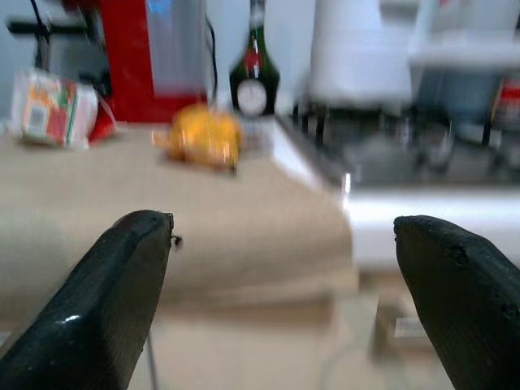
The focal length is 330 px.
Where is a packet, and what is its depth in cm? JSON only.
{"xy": [199, 134], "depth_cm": 30.9}
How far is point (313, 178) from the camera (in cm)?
31.0
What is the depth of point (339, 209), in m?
0.241
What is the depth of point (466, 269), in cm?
6.8
